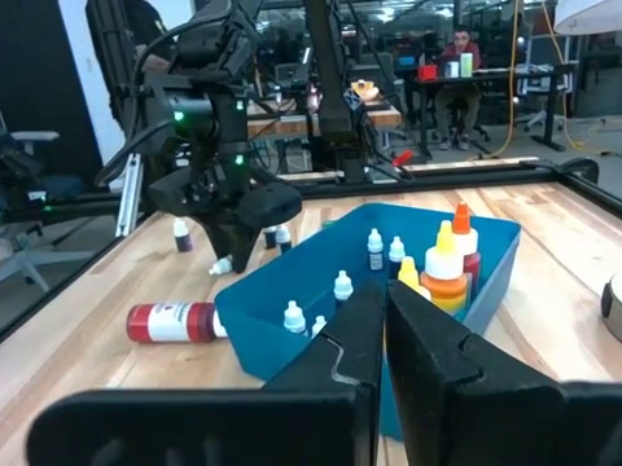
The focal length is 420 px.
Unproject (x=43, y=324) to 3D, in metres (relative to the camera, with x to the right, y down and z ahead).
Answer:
(-0.275, 0.094, 0.465)

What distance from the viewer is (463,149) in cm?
354.1

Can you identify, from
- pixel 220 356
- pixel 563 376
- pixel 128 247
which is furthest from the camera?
pixel 128 247

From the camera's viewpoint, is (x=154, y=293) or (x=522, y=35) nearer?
(x=154, y=293)

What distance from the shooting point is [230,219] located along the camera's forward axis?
48.9 centimetres

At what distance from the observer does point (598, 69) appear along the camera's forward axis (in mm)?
3976

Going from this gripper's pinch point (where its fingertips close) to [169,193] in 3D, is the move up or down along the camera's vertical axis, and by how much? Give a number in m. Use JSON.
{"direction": "up", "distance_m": 0.057}

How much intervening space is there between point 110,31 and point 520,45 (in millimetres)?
3843

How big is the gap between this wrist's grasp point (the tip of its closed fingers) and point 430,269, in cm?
17.8

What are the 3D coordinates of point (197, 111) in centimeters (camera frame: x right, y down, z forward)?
(-10.7, -11.6, 41.8)

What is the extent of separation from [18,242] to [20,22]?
5.264 ft

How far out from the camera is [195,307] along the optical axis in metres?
0.40

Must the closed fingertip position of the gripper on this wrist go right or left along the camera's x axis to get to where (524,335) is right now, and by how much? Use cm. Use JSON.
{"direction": "right", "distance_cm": 16.3}

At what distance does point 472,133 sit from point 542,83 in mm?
719

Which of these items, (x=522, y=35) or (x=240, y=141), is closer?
(x=240, y=141)

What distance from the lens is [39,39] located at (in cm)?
309.7

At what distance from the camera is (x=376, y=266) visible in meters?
0.49

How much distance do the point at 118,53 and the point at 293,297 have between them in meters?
0.53

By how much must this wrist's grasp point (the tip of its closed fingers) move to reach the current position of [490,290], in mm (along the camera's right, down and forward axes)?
(119, 27, 213)

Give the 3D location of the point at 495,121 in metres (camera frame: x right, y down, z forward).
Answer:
(1.689, -1.026, 3.738)

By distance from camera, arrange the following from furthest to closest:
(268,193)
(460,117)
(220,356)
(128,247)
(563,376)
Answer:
(460,117) → (128,247) → (268,193) → (220,356) → (563,376)

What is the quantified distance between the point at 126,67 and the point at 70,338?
46.0cm

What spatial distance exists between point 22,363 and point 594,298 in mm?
535

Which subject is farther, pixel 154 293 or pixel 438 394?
pixel 154 293

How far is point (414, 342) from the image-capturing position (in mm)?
77

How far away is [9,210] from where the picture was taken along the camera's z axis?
2.680 ft

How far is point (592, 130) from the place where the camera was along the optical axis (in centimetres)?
389.5
